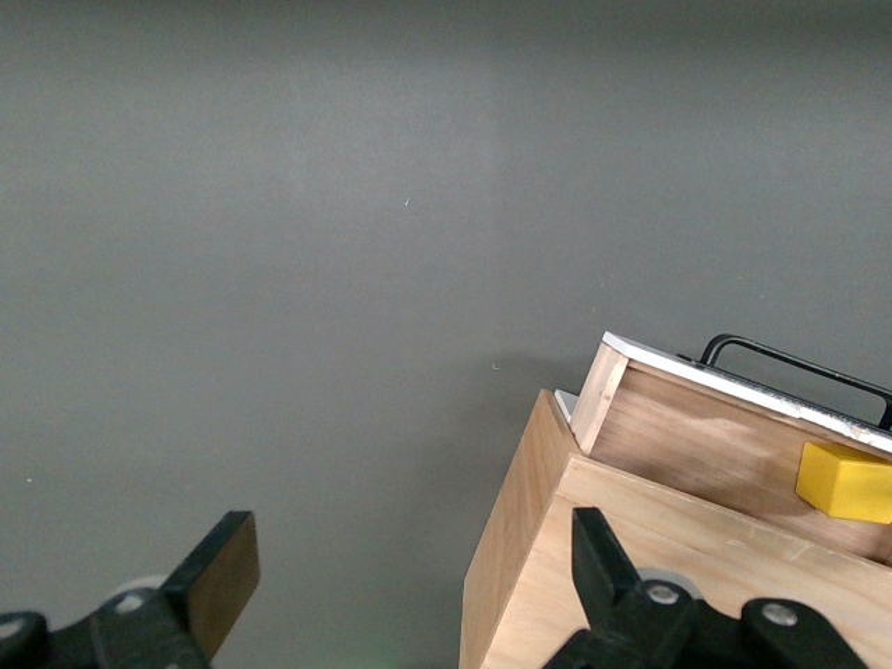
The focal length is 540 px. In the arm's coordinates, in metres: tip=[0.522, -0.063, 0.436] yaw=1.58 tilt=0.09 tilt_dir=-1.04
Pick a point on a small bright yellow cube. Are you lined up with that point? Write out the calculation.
Small bright yellow cube: at (843, 481)
Going straight down, the gripper lands at: (471, 344)
Error right in the picture ≈ 0.283 m
Error up in the picture ≈ -0.079 m
Picture right, in the arm's axes = (cos(yaw), sin(yaw)) = (cos(1.58), sin(1.58)) = (-0.009, 1.000)
Picture up, in the arm's axes = (-sin(yaw), cos(yaw)) = (-1.000, -0.009)
Move = error right × picture right + error up × picture up = 0.283 × (-0.009, 1.000) + (-0.079) × (-1.000, -0.009) = (0.076, 0.284) m
New position = tip + move = (0.522, -0.063) + (0.076, 0.284) = (0.598, 0.221) m
Distance to move = √(0.076² + 0.284²) = 0.294 m
Lined up (within 0.02 m)? 0.294 ≥ 0.02, so no
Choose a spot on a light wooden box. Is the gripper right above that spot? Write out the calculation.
Light wooden box: at (686, 453)
Going straight down, the gripper lands at: (471, 344)
Error right in the picture ≈ 0.189 m
Error up in the picture ≈ -0.078 m
Picture right, in the arm's axes = (cos(yaw), sin(yaw)) = (cos(1.58), sin(1.58)) = (-0.009, 1.000)
Picture up, in the arm's axes = (-sin(yaw), cos(yaw)) = (-1.000, -0.009)
Move = error right × picture right + error up × picture up = 0.189 × (-0.009, 1.000) + (-0.078) × (-1.000, -0.009) = (0.076, 0.190) m
New position = tip + move = (0.522, -0.063) + (0.076, 0.190) = (0.598, 0.127) m
Distance to move = √(0.076² + 0.190²) = 0.205 m
Lined up (within 0.02 m)? 0.205 ≥ 0.02, so no
